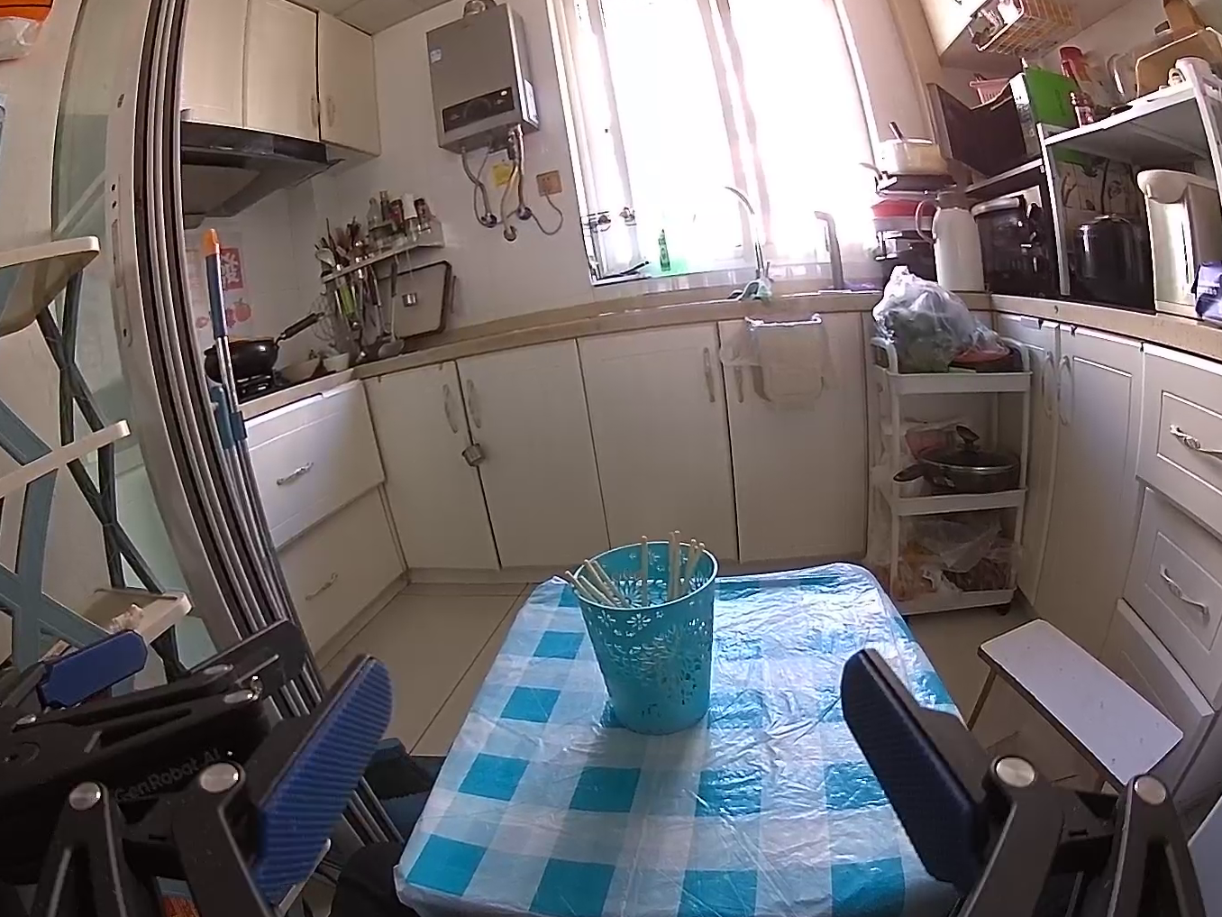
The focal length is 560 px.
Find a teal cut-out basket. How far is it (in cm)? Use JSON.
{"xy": [654, 651], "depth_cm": 46.4}
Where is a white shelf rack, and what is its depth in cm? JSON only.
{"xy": [895, 387], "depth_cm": 103.3}
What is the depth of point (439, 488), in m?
1.649
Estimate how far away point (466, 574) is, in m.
1.760
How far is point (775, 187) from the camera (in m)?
1.626
